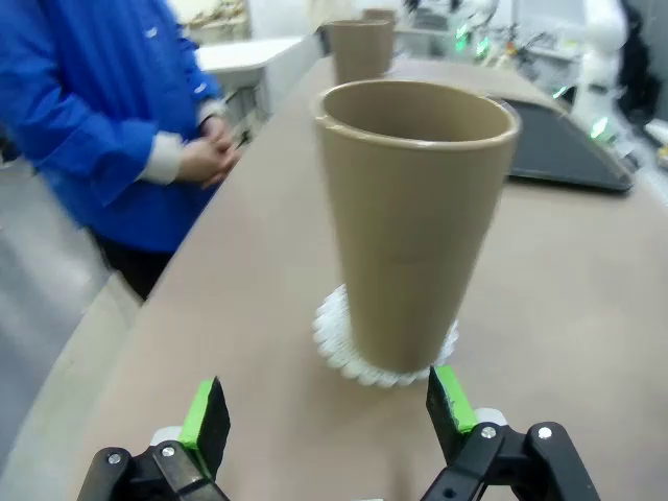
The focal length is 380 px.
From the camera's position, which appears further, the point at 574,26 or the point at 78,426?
the point at 574,26

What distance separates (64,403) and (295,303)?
4.660 ft

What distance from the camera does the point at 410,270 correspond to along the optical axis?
165 millimetres

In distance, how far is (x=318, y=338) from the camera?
25.9 centimetres

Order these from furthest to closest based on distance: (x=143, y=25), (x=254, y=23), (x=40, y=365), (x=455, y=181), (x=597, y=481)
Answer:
(x=254, y=23)
(x=40, y=365)
(x=143, y=25)
(x=597, y=481)
(x=455, y=181)

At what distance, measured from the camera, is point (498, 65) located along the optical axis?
1722 mm

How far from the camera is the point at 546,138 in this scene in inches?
20.35

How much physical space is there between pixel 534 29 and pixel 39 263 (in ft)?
11.20

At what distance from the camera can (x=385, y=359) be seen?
0.734 ft

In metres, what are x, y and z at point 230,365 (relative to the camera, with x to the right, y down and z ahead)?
(-0.068, 0.075, 0.243)

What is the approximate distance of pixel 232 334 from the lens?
263 millimetres

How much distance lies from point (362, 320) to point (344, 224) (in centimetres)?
6.6

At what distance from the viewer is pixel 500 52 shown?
70.55 inches

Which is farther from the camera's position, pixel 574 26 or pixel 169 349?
pixel 574 26

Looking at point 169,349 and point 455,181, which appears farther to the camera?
point 169,349

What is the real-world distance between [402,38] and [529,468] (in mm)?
2322

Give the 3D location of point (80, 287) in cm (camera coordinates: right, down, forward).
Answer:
(-124.2, 16.4, 159.7)

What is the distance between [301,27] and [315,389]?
119.60 inches

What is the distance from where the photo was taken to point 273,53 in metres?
1.18

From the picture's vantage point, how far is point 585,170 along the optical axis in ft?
1.43

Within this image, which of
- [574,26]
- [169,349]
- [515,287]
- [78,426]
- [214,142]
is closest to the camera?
[169,349]

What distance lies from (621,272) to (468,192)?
0.28m

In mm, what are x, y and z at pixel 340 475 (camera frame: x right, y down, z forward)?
(5, 122, 185)
